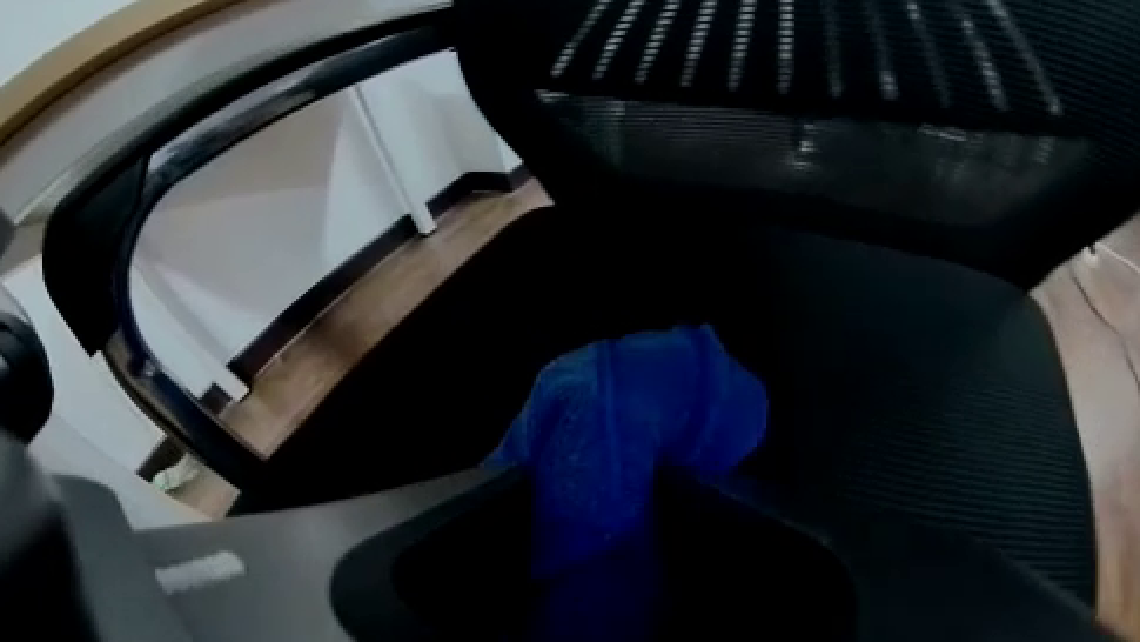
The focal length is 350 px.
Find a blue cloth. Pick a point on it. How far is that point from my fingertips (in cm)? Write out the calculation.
Where the fingertips would meet: at (579, 458), depth: about 10.7 cm
Blue cloth: at (624, 408), depth: about 9.6 cm
Ahead = object depth - fingertip depth = 9.6 - 10.7 = -1.1 cm
Right of the fingertips: about 1.3 cm
Down from the fingertips: about -2.0 cm
Distance = sqrt(ahead^2 + right^2 + down^2) = sqrt((-1.1)^2 + 1.3^2 + (-2.0)^2) = 2.6 cm
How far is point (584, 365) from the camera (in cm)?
10.4
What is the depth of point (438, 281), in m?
1.136
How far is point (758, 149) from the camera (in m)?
0.227
